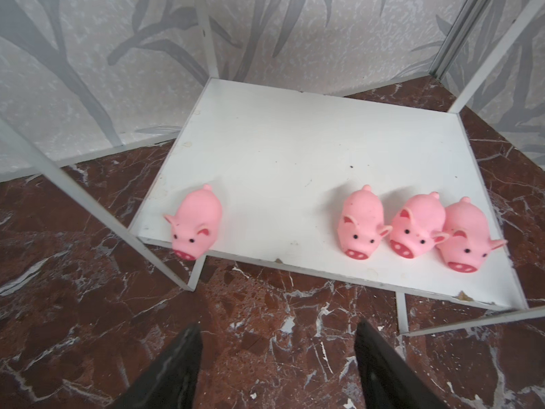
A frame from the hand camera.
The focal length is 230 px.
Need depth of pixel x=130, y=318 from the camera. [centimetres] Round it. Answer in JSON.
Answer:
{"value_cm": 30}
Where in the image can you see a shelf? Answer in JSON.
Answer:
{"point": [289, 152]}
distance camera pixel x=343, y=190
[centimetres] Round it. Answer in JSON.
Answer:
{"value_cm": 20}
